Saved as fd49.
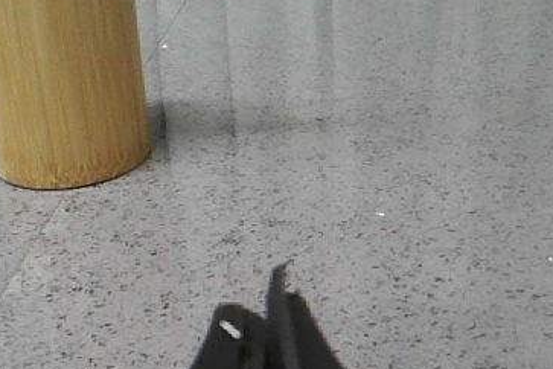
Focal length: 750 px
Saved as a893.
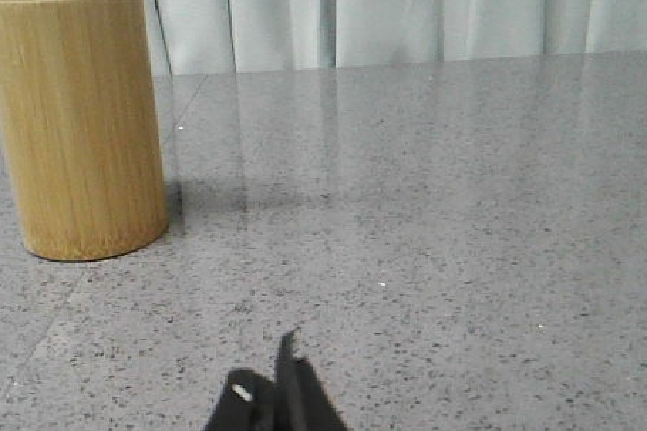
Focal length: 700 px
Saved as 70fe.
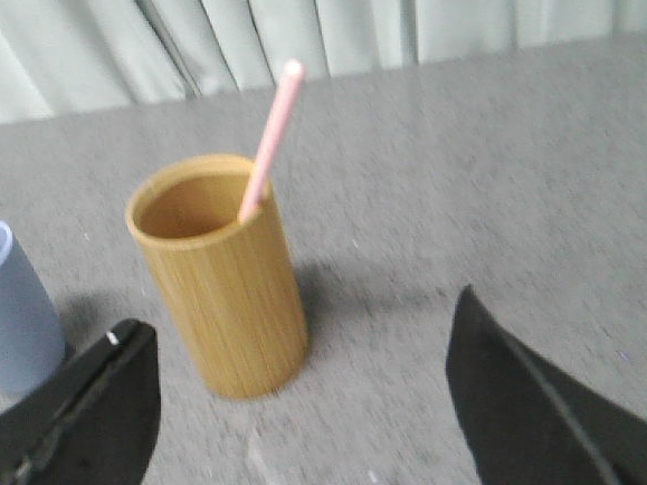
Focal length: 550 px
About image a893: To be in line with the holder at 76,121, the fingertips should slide 92mm left.
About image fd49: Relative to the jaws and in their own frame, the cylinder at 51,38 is 92mm left, 1mm up and 232mm forward.
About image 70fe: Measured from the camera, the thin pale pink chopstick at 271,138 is 251mm away.
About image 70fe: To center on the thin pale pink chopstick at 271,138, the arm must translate left.
